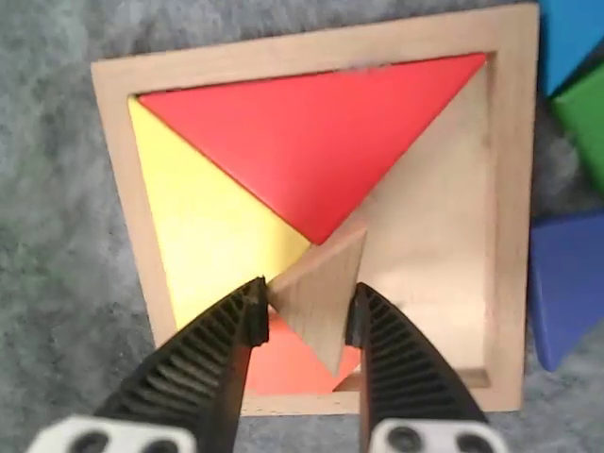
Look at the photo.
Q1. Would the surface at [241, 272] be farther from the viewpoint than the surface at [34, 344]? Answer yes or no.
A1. no

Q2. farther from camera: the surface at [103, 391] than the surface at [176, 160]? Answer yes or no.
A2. yes

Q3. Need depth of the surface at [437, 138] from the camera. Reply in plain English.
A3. Roughly 0.126 metres from the viewpoint.

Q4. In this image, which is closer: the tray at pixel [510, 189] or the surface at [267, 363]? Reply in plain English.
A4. Should be the tray at pixel [510, 189].

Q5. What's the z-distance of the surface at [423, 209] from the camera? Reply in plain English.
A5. 0.133 metres, roughly.

